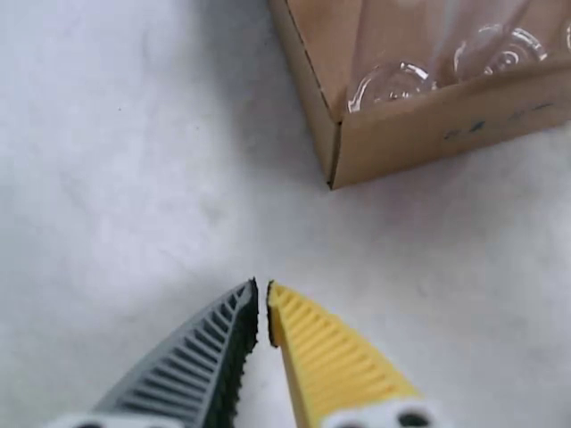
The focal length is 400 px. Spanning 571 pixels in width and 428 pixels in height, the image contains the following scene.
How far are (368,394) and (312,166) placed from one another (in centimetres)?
11.2

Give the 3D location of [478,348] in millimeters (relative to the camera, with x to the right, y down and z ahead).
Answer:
(75, 51, 157)

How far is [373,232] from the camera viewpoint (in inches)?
6.71

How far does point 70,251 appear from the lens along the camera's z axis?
0.178 metres

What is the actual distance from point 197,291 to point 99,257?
0.155 feet

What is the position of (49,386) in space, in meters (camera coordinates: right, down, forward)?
(-0.097, 0.069, 0.164)

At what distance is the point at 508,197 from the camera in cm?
17.1

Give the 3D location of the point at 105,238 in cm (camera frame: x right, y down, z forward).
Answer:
(-8.0, 1.0, 17.8)

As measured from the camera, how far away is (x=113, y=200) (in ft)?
0.597

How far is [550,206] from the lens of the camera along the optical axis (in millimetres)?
170

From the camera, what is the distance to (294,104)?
7.34 inches

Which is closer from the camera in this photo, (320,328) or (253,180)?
(320,328)

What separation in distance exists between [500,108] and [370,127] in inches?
2.07

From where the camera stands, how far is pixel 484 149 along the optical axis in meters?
0.176

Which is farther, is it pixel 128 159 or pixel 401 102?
pixel 128 159

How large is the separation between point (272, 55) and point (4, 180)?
0.454 ft

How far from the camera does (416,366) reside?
0.156m

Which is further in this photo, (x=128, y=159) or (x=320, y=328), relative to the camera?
(x=128, y=159)

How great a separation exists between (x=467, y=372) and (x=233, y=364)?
0.103m

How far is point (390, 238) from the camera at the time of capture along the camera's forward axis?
0.169m

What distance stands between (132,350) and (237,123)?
0.107m
